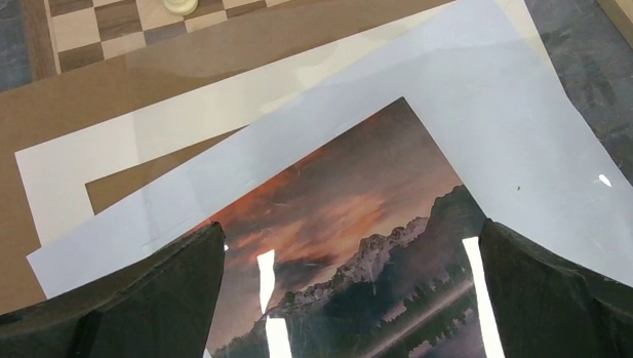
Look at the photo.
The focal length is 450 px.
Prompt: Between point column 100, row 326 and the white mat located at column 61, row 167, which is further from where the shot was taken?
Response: the white mat located at column 61, row 167

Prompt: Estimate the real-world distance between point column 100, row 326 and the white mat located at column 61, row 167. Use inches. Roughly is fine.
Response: approx. 11in

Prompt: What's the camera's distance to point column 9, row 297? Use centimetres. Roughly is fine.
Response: approx. 30cm

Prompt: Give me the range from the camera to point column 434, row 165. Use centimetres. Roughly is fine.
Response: approx. 30cm

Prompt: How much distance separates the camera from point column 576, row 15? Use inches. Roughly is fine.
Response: approx. 14in

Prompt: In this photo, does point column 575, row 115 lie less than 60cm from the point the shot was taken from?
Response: yes

